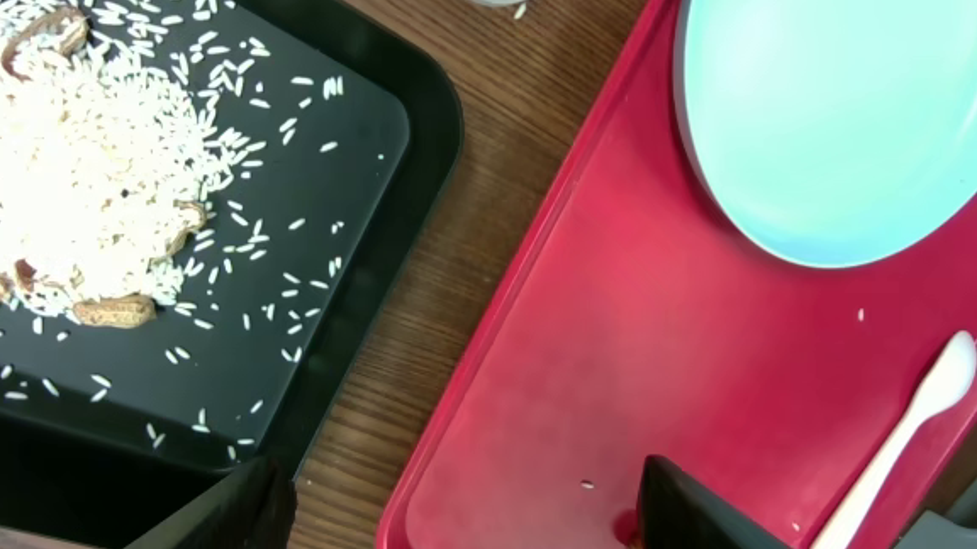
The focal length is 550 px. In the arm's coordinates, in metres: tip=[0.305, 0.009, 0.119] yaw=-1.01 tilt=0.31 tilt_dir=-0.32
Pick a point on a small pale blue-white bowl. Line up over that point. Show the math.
Small pale blue-white bowl: at (843, 75)
Going straight down, the gripper lands at: (391, 312)
Error right in the picture ≈ 0.204 m
Error up in the picture ≈ 0.090 m
Picture right, in the arm's axes = (cos(yaw), sin(yaw)) = (cos(-1.01), sin(-1.01)) = (0.532, -0.847)
Picture up, in the arm's axes = (-sin(yaw), cos(yaw)) = (0.847, 0.532)
Move = error right × picture right + error up × picture up = 0.204 × (0.532, -0.847) + 0.090 × (0.847, 0.532) = (0.185, -0.125) m
New position = tip + move = (0.305, 0.009) + (0.185, -0.125) = (0.490, -0.116) m
Distance to move = √(0.185² + (-0.125)²) = 0.223 m
Lined up to begin with (within 0.02 m)? 0.223 ≥ 0.02, so no
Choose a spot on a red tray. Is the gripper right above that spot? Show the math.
Red tray: at (665, 344)
Going straight down, the gripper lands at: (391, 312)
Error right in the picture ≈ 0.132 m
Error up in the picture ≈ -0.032 m
Picture right, in the arm's axes = (cos(yaw), sin(yaw)) = (cos(-1.01), sin(-1.01)) = (0.532, -0.847)
Picture up, in the arm's axes = (-sin(yaw), cos(yaw)) = (0.847, 0.532)
Move = error right × picture right + error up × picture up = 0.132 × (0.532, -0.847) + (-0.032) × (0.847, 0.532) = (0.043, -0.129) m
New position = tip + move = (0.305, 0.009) + (0.043, -0.129) = (0.348, -0.120) m
Distance to move = √(0.043² + (-0.129)²) = 0.136 m
Lined up (within 0.02 m)? 0.136 ≥ 0.02, so no
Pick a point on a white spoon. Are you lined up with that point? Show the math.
White spoon: at (945, 383)
Going straight down, the gripper lands at: (391, 312)
Error right in the picture ≈ 0.312 m
Error up in the picture ≈ -0.069 m
Picture right, in the arm's axes = (cos(yaw), sin(yaw)) = (cos(-1.01), sin(-1.01)) = (0.532, -0.847)
Picture up, in the arm's axes = (-sin(yaw), cos(yaw)) = (0.847, 0.532)
Move = error right × picture right + error up × picture up = 0.312 × (0.532, -0.847) + (-0.069) × (0.847, 0.532) = (0.108, -0.301) m
New position = tip + move = (0.305, 0.009) + (0.108, -0.301) = (0.413, -0.292) m
Distance to move = √(0.108² + (-0.301)²) = 0.320 m
Lined up (within 0.02 m)? 0.320 ≥ 0.02, so no
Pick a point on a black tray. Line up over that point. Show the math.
Black tray: at (26, 473)
Going straight down, the gripper lands at: (391, 312)
Error right in the picture ≈ -0.123 m
Error up in the picture ≈ -0.051 m
Picture right, in the arm's axes = (cos(yaw), sin(yaw)) = (cos(-1.01), sin(-1.01)) = (0.532, -0.847)
Picture up, in the arm's axes = (-sin(yaw), cos(yaw)) = (0.847, 0.532)
Move = error right × picture right + error up × picture up = -0.123 × (0.532, -0.847) + (-0.051) × (0.847, 0.532) = (-0.109, 0.077) m
New position = tip + move = (0.305, 0.009) + (-0.109, 0.077) = (0.196, 0.086) m
Distance to move = √((-0.109)² + 0.077²) = 0.133 m
Lined up to begin with (within 0.02 m)? 0.133 ≥ 0.02, so no
